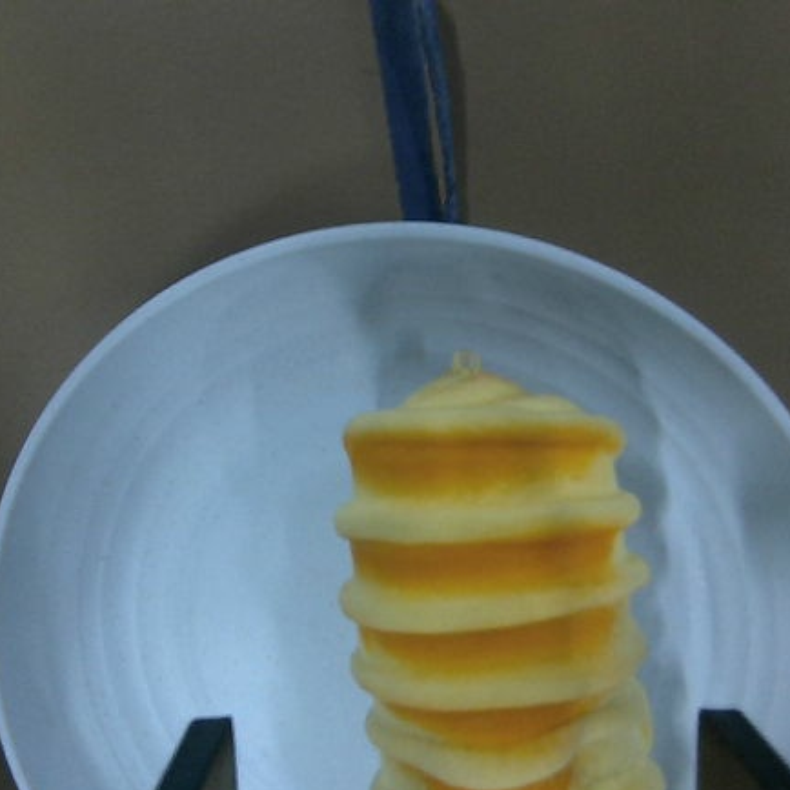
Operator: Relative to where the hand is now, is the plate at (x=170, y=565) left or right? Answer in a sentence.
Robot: To bring the tool in line with the plate, nudge it left.
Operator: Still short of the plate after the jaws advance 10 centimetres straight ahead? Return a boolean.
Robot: false
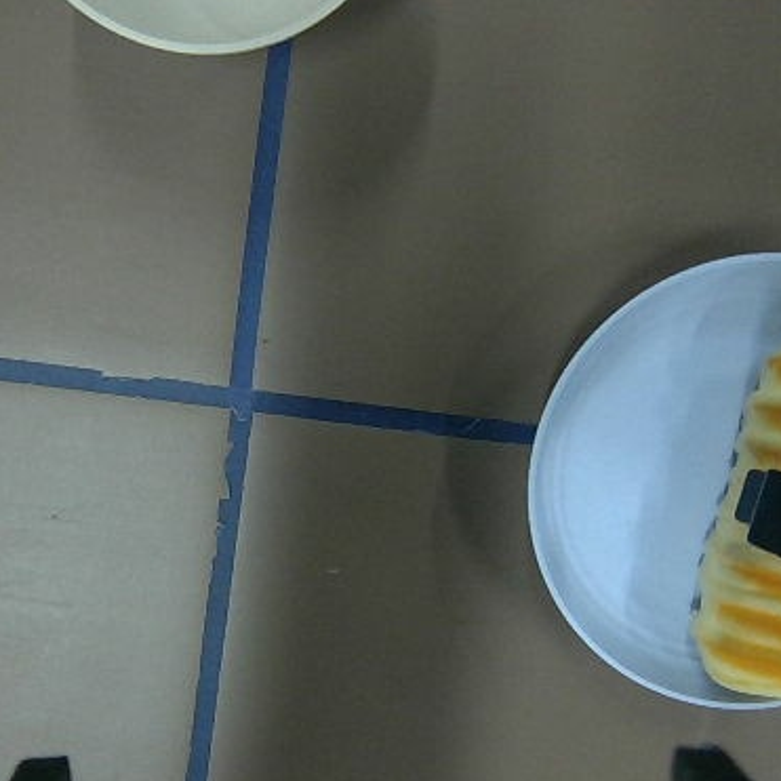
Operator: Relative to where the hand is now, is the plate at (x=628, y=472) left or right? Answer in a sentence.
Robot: To bring the tool in line with the plate at (x=628, y=472), nudge it right.
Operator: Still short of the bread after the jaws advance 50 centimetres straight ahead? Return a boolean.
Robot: false
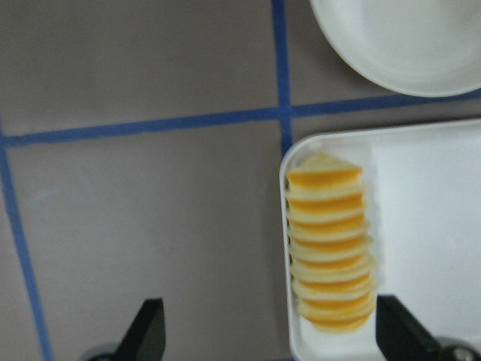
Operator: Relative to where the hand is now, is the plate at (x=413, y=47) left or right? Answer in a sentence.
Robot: To bring the tool in line with the plate at (x=413, y=47), nudge it right.
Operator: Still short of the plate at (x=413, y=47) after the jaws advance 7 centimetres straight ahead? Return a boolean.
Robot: true
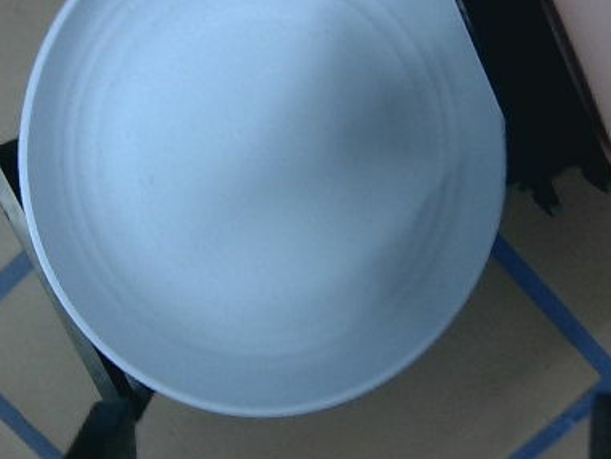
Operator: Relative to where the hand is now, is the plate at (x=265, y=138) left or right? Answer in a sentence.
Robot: To bring the tool in line with the plate at (x=265, y=138), nudge it left.
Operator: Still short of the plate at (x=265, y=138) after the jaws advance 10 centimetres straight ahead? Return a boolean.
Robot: true
